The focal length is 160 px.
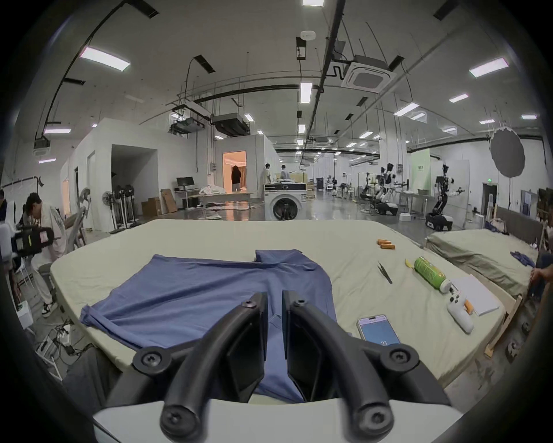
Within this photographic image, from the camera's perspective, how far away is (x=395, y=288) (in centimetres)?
36.6

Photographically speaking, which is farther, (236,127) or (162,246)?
(236,127)

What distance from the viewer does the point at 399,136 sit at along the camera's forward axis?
16.836 ft

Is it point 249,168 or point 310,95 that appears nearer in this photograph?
point 310,95

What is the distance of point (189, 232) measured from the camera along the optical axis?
95.8 centimetres

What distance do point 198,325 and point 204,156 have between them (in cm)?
736.5

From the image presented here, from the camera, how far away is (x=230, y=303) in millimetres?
367

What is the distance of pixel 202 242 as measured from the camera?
0.790 m

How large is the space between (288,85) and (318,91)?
35.37 inches

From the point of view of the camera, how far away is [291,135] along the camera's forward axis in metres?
8.322

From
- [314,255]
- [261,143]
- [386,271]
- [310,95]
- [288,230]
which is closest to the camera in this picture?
[386,271]

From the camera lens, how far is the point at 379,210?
418.9 cm

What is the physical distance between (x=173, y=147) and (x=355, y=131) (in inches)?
352.15

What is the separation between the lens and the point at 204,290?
0.405m

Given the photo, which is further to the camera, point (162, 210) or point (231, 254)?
point (162, 210)

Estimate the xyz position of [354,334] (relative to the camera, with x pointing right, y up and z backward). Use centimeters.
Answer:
(15.5, -22.4, -25.0)

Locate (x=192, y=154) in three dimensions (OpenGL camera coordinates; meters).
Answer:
(-3.739, 2.996, -6.298)

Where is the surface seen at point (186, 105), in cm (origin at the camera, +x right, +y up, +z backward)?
(-265.9, 344.3, -355.6)

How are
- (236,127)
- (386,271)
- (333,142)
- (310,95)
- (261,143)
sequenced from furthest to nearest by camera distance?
(333,142) > (261,143) > (236,127) > (310,95) > (386,271)

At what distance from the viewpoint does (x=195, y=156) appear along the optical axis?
6319 mm

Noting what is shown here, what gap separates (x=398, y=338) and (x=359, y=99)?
913.4 cm

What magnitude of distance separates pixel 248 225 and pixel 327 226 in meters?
0.534

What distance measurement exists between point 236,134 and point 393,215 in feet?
22.369
